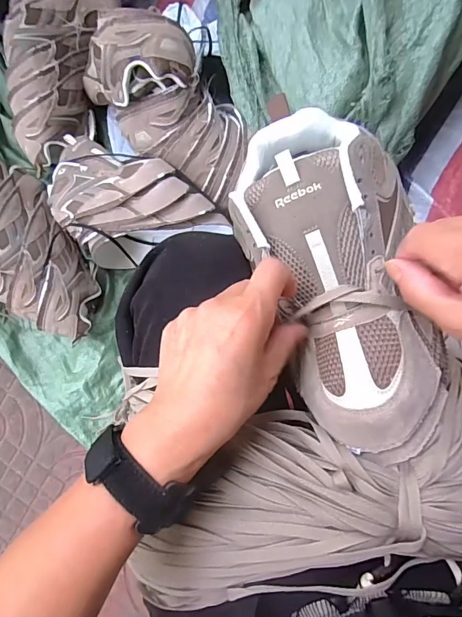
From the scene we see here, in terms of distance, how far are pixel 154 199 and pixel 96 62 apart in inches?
9.68

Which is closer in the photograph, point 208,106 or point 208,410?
point 208,410

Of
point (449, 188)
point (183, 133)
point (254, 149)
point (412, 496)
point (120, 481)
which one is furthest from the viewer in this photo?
point (449, 188)

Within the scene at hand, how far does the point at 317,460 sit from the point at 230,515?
7.3cm

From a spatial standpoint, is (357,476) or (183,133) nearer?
(357,476)

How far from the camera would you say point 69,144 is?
0.734 metres

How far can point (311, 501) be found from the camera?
0.900ft

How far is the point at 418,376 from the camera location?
0.942 feet

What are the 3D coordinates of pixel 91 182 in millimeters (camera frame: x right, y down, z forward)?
(-238, -211, 700)

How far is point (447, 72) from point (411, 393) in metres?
0.611

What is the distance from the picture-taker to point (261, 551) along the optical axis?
0.279 metres

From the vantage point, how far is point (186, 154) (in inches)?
27.37

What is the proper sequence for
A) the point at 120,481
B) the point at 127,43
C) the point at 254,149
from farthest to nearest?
the point at 127,43
the point at 254,149
the point at 120,481

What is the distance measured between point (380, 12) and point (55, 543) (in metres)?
0.733

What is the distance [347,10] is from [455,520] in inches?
27.45

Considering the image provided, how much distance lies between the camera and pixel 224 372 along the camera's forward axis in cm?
23.6

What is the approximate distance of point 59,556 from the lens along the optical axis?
0.688ft

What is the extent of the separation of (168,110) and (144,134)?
0.189 feet

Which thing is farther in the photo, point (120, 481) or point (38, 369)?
point (38, 369)

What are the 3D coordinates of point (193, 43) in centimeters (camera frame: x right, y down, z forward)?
(-6.5, -43.8, 70.7)

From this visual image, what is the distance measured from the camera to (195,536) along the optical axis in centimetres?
28.7

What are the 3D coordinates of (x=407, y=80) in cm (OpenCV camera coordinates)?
(26.2, -33.8, 64.7)

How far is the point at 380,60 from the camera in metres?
0.624
